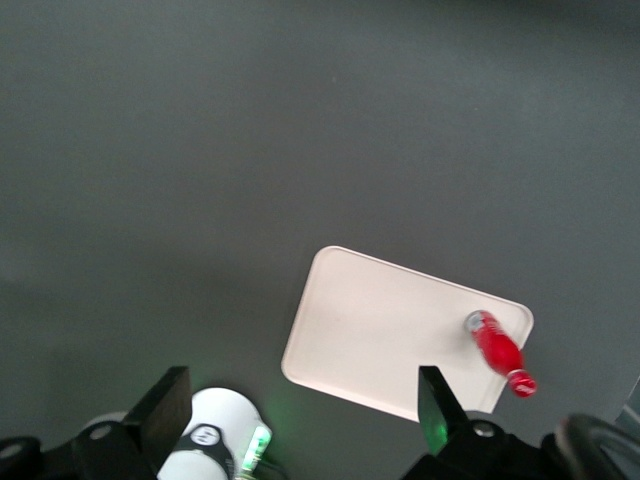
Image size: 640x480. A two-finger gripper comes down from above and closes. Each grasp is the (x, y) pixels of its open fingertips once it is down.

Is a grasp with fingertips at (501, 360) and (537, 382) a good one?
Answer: Yes

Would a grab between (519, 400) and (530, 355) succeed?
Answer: Yes

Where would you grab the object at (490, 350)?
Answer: [[498, 386], [528, 360]]

